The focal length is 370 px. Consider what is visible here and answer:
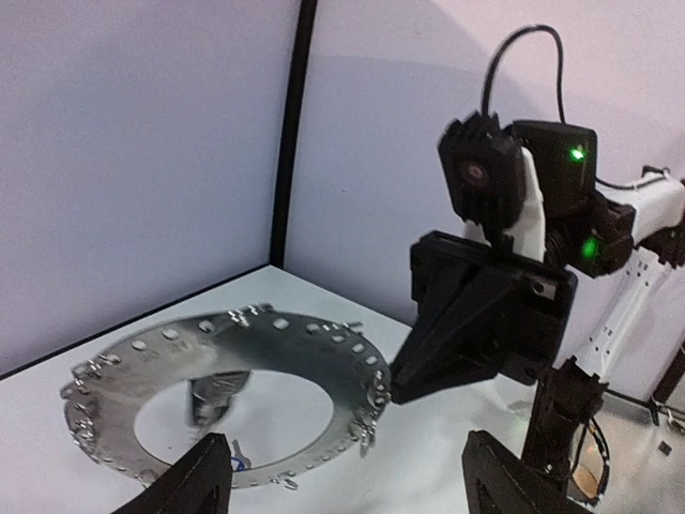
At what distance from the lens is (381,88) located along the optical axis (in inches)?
28.68

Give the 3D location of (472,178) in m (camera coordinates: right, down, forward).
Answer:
(0.064, -0.038, 0.161)

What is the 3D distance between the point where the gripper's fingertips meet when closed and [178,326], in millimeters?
69

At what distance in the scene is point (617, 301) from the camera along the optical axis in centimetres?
40.3

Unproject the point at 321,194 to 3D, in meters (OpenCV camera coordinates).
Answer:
(-0.032, -0.157, 0.891)

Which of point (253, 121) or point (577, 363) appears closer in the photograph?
point (577, 363)

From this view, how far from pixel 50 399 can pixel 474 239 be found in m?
0.603

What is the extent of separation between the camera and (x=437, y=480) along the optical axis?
1.377ft

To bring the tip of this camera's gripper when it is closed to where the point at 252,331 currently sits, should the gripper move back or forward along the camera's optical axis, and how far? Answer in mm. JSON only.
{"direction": "forward", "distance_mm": 44}

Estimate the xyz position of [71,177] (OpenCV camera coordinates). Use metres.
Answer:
(-0.427, -0.132, 0.479)

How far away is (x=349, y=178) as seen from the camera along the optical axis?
835 mm

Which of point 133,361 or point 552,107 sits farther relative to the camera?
point 552,107

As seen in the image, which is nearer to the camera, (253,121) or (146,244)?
(146,244)

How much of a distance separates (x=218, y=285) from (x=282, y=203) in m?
0.267

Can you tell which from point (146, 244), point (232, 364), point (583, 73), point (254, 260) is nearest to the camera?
point (232, 364)

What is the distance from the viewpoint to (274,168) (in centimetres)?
89.6

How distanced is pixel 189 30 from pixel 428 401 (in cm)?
78.1

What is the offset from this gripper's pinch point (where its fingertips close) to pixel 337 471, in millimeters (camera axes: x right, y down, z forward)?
(2, 223, 331)

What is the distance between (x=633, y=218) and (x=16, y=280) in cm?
80.6

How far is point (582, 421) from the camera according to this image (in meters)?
0.417

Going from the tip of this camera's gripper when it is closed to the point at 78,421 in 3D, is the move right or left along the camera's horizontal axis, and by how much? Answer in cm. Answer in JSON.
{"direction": "left", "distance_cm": 10.6}

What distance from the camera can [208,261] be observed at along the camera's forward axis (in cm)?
81.4

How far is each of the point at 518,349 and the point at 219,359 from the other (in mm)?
160

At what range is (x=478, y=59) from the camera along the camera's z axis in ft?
1.967

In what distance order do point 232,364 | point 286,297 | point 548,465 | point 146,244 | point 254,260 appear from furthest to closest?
point 254,260, point 286,297, point 146,244, point 548,465, point 232,364

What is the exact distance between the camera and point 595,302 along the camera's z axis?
0.600m

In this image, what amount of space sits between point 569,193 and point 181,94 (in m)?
0.647
